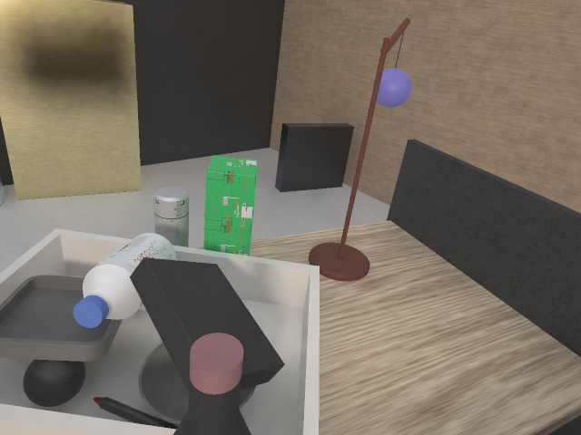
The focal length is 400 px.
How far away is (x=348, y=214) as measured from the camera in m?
0.702

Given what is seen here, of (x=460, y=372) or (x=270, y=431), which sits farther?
(x=460, y=372)

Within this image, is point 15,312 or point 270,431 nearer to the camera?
point 270,431

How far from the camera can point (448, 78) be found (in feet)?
8.329

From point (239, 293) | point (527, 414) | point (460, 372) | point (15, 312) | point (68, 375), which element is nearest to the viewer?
point (68, 375)

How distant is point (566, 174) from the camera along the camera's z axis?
218.6 cm

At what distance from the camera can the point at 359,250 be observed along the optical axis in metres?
0.780

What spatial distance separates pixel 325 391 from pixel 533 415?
261mm

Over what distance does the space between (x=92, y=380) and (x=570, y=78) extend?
2.495 meters

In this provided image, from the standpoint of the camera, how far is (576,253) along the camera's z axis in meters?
0.597

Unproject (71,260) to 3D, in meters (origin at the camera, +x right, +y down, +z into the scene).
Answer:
(-0.333, 0.066, 0.612)

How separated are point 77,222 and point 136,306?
84.16 inches

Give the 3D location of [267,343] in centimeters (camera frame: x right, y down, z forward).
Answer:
(-2.6, 14.2, 45.1)

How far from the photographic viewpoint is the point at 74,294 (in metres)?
0.523

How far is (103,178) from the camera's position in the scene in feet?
8.601

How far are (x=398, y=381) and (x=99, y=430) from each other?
35.5 cm

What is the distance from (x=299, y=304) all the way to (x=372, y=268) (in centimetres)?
19.8

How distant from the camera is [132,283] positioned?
0.440 metres

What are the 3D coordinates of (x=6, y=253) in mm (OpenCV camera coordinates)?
(-1392, 176, 1976)

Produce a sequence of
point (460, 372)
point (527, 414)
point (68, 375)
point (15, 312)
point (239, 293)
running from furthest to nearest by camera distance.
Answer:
point (239, 293) → point (460, 372) → point (527, 414) → point (15, 312) → point (68, 375)

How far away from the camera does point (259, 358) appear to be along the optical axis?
420 mm

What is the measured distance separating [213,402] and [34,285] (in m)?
0.407
